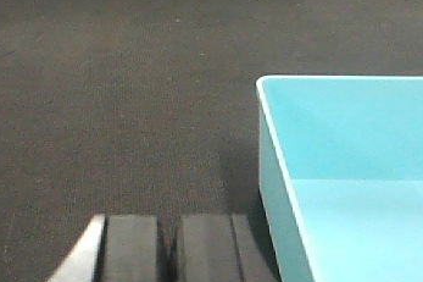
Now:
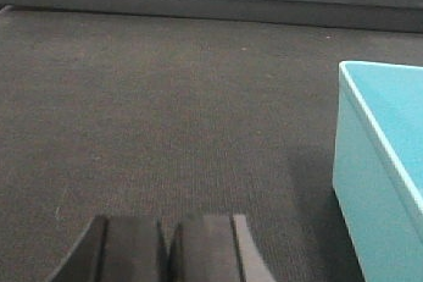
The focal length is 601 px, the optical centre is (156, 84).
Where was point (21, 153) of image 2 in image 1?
out of view
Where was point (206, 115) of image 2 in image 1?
[142, 112]
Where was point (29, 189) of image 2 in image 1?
out of view
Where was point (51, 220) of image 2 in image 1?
[1, 262]
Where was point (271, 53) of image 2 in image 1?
[203, 23]
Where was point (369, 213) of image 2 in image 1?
[285, 243]
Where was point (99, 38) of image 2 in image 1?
[32, 21]
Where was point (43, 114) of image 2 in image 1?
out of view
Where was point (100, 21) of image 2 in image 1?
out of view
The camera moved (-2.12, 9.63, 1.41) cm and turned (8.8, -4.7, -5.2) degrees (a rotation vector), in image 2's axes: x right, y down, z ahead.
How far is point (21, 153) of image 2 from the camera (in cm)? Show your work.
In image 1: out of view, so can't triangulate
Depth ~ 51.3 cm
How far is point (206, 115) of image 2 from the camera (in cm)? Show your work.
In image 1: (142, 112)
Lens distortion: small
Corrected for the turn = (142, 112) rotated by (-8.8, 4.7, 5.2) degrees = (185, 207)
Parallax in y = 207 - 115 = 92 px
Pixels from centre = 207 - 84 = 123 px
Depth = (focal length * move down - pixels from centre * move ahead) / parallax = (601 * 9.63 - 123 * 1.41) / 92 = (5787.63 - 173.43) / 92 = 5614.2 / 92 = 61.0 cm
